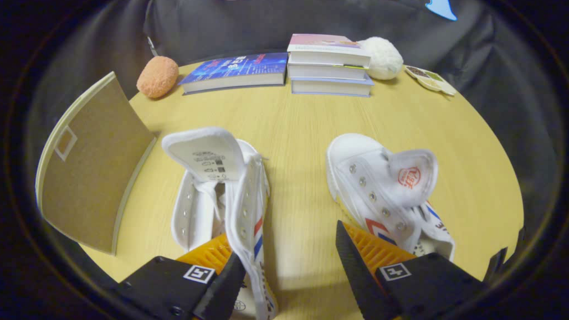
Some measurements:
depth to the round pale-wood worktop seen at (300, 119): 0.294 m
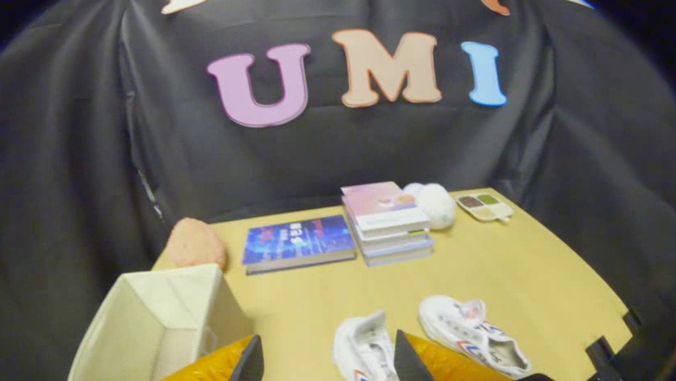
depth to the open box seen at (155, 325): 0.347 m
